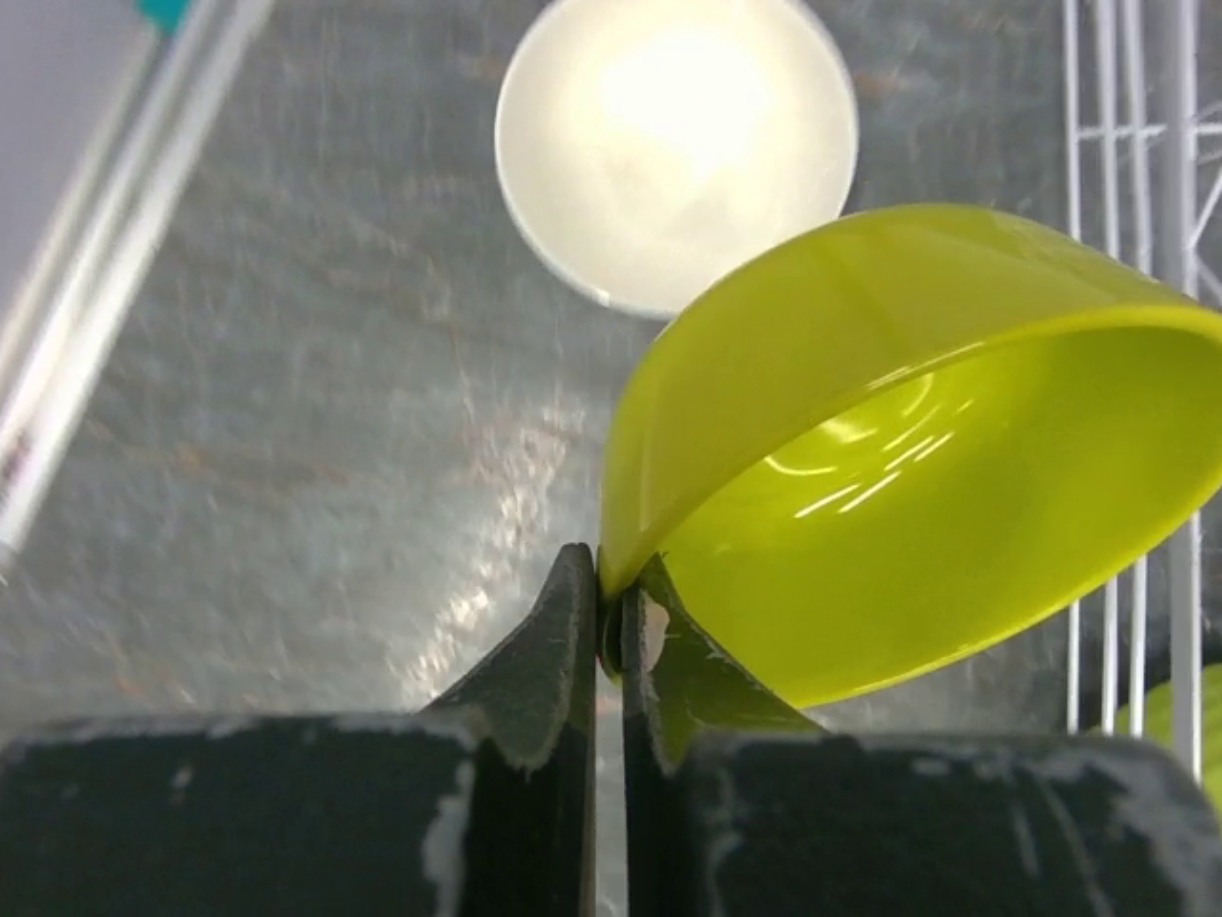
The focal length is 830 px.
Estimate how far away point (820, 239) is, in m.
0.124
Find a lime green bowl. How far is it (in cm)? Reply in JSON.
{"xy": [938, 411], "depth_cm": 17.9}
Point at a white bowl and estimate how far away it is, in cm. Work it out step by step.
Pixel: (678, 100)
Edges: (497, 158), (854, 158)
Size in pixels = 854 - 497 = 357 px
Physical size: about 11.7 cm
Distance = focal length * physical size / size in pixels = 830 * 11.7 / 357 = 27.2 cm
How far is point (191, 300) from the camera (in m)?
0.345
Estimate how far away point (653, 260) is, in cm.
28.2
